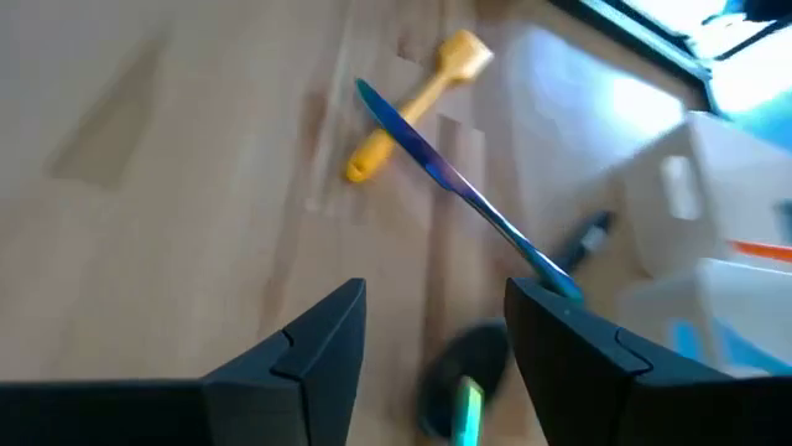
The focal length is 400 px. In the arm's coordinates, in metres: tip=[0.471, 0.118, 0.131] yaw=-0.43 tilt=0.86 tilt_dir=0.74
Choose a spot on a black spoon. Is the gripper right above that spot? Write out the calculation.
Black spoon: at (464, 364)
Going straight down, the gripper lands at: (322, 345)
Error right in the picture ≈ 0.084 m
Error up in the picture ≈ -0.008 m
Picture right, in the arm's axes = (cos(yaw), sin(yaw)) = (cos(-0.43), sin(-0.43)) = (0.909, -0.417)
Picture up, in the arm's axes = (-sin(yaw), cos(yaw)) = (0.417, 0.909)
Move = error right × picture right + error up × picture up = 0.084 × (0.909, -0.417) + (-0.008) × (0.417, 0.909) = (0.073, -0.042) m
Target = tip + move = (0.471, 0.118) + (0.073, -0.042) = (0.544, 0.076) m
Distance to move = √(0.073² + (-0.042)²) = 0.084 m
Lined up (within 0.02 m)? 0.084 ≥ 0.02, so no
